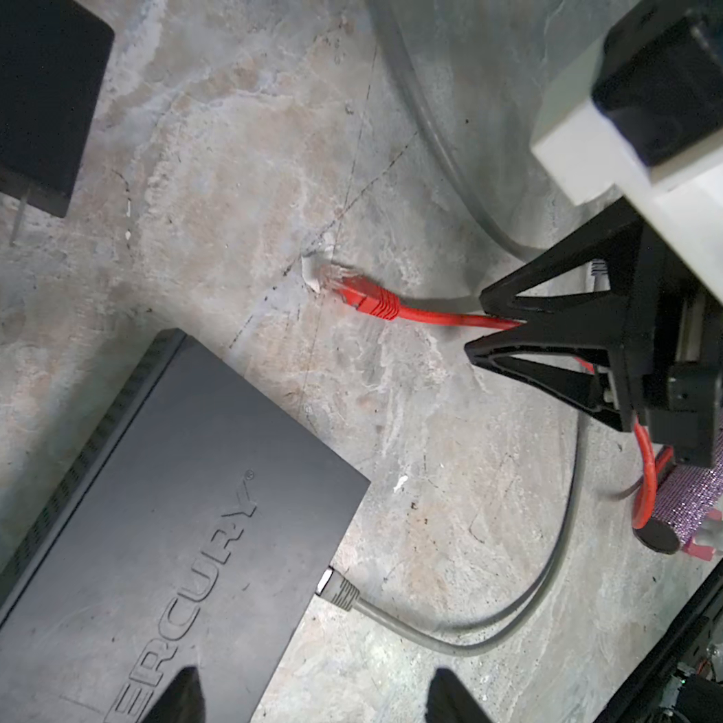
Q: From the camera's view, to which side is the switch displaced from the gripper, right or left?
A: left
Q: If a robot misplaced the switch onto the black adapter cube located at x=16, y=100's location, which direction in the image fixes it, left or right?
A: right
Q: If the black adapter cube located at x=16, y=100 were pushed sideways toward the image's nearest edge, would it go left or right?
A: left
